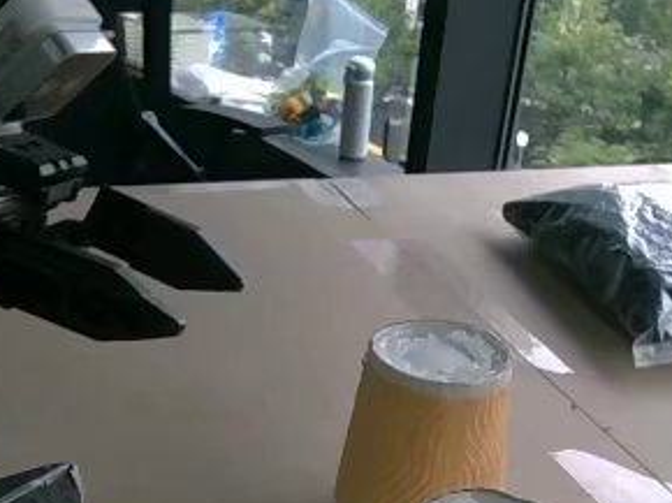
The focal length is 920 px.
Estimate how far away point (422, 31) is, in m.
1.240
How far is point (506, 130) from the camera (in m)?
1.302
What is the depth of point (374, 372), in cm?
33.0
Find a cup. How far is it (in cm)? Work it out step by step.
Pixel: (425, 434)
Edge pixels: (348, 434), (503, 473)
Size in pixels = sqrt((503 - 348)^2 + (473 - 434)^2) = 160 px
Real size ≈ 5.9 cm
Distance from the camera = focal length * real size / size in pixels = 920 * 5.9 / 160 = 33.9 cm
